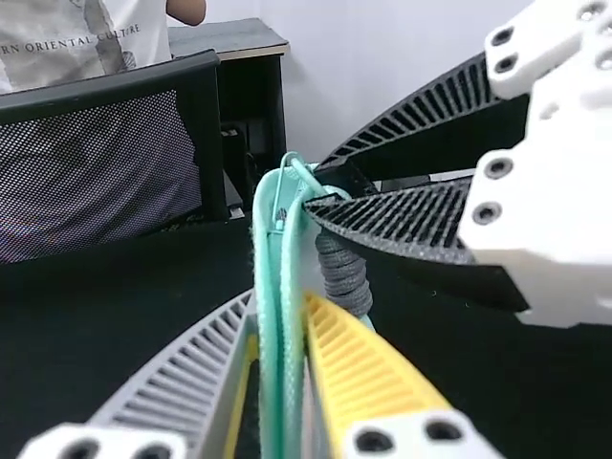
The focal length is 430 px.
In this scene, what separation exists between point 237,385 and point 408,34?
127.1cm

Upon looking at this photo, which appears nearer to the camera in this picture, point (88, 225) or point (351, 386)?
point (351, 386)

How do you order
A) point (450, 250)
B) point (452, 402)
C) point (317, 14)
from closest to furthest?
point (450, 250)
point (452, 402)
point (317, 14)

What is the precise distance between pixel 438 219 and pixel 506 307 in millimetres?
26

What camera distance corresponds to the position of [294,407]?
0.109m

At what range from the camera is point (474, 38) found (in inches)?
38.64

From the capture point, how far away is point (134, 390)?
9.0cm

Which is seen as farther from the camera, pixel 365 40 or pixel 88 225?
pixel 365 40

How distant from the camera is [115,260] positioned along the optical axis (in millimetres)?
436

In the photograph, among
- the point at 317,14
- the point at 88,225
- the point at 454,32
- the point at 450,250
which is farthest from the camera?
the point at 317,14

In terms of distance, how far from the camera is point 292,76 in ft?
4.774

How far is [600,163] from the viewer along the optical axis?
0.273ft

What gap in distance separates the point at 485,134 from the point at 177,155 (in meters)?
0.556

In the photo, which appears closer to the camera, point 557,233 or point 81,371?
point 557,233

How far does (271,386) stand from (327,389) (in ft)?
0.073

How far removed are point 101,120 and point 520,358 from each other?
0.518 m

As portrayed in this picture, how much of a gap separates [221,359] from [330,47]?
4.800 feet

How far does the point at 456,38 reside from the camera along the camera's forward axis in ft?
3.398

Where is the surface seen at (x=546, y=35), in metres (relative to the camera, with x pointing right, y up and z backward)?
(0.065, 0.049, -0.113)

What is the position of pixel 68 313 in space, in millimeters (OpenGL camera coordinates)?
(-201, -79, -386)

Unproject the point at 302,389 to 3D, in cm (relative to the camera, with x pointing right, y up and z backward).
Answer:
(0.2, -4.2, -11.0)

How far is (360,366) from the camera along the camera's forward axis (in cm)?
9.7

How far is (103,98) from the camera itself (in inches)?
20.12
